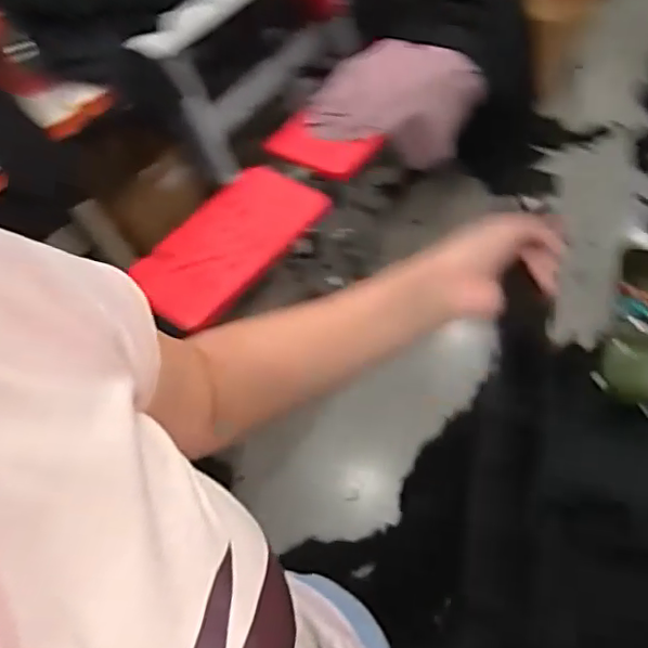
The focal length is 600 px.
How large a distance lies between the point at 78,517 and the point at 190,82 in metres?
1.647

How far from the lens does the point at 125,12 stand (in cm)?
158.3

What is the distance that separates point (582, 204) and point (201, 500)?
2033mm

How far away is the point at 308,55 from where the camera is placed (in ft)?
8.520

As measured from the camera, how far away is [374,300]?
452mm

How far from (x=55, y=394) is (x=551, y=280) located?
1.115 ft

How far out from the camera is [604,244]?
180.2 centimetres

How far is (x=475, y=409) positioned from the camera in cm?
148.6

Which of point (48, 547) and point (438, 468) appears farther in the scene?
point (438, 468)

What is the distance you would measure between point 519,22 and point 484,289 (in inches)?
63.85

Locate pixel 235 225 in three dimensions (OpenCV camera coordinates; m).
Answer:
(-0.204, -0.256, 1.589)

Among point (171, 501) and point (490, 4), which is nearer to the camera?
point (171, 501)

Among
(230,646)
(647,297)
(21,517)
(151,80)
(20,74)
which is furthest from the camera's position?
(151,80)

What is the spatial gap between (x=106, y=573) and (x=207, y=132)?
6.711 feet

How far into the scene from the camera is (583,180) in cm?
199.4

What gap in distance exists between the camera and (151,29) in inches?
60.58

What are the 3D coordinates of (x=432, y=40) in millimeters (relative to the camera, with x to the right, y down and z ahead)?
(341, -874, 1765)

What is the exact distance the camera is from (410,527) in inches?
57.00

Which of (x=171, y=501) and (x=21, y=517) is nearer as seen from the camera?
(x=21, y=517)

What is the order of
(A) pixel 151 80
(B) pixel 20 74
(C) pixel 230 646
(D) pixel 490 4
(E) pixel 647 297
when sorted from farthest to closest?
(D) pixel 490 4, (A) pixel 151 80, (B) pixel 20 74, (E) pixel 647 297, (C) pixel 230 646

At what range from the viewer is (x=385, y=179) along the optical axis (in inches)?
80.92

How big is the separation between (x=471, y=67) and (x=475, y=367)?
2.868 feet

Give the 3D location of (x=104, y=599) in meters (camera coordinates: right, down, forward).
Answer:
(-0.069, 0.091, 0.229)
